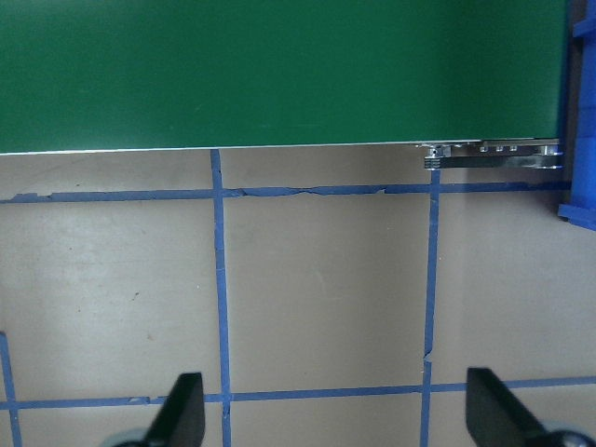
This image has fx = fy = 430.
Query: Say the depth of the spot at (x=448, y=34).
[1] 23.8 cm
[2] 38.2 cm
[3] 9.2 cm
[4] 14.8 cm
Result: [2]
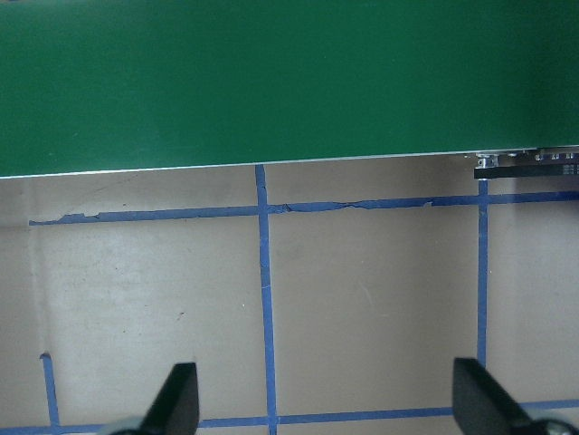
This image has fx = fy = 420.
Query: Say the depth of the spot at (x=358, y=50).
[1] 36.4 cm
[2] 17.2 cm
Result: [1]
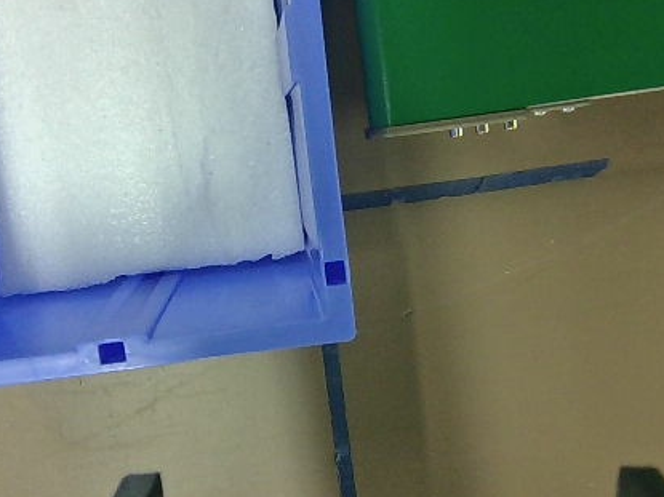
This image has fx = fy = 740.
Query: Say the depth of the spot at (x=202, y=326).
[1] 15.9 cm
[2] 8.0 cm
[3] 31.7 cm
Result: [3]
